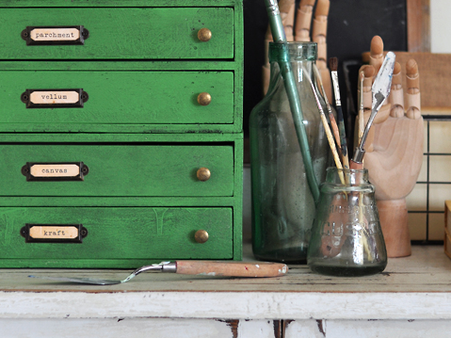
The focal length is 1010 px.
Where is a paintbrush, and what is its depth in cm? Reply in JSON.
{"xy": [285, 56], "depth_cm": 119.0}
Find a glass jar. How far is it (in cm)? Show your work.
Pixel: (285, 157)
Edge pixels: (280, 261), (291, 42)
Size in pixels = √((291 − 280)² + (261 − 42)²) = 219 px
Actual size ≈ 25.8 cm
Distance = focal length × actual size ÷ size in pixels = 1010 × 25.8 ÷ 219 = 119.0 cm
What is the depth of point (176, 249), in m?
1.150
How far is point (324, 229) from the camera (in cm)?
112.3
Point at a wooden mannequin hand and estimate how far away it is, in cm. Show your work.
Pixel: (395, 152)
Edge pixels: (380, 40), (394, 256)
Size in pixels = √((394 − 380)² + (256 − 40)²) = 216 px
Actual size ≈ 26.1 cm
Distance = focal length × actual size ÷ size in pixels = 1010 × 26.1 ÷ 216 = 122.0 cm
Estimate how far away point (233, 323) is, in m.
1.088
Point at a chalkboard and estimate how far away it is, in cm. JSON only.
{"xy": [349, 11], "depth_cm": 136.5}
